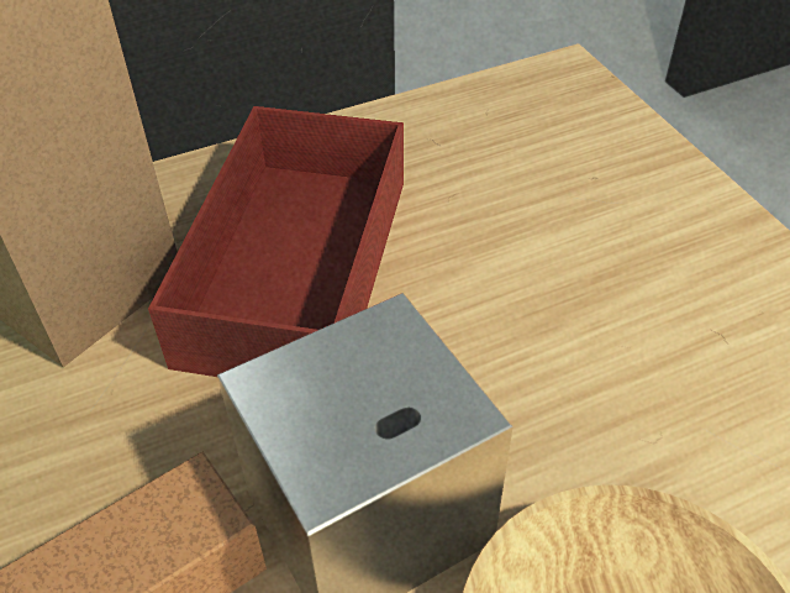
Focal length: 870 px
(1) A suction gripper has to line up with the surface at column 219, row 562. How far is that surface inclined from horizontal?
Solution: approx. 90°
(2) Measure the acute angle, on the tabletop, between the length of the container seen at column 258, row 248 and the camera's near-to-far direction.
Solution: approx. 12°
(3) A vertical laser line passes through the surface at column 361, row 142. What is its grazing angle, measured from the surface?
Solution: approx. 0°
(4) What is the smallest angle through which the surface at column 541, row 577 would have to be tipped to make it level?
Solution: approx. 41°
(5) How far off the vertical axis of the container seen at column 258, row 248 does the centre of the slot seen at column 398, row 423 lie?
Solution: approx. 14 cm
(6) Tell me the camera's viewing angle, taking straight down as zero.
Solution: approx. 42°
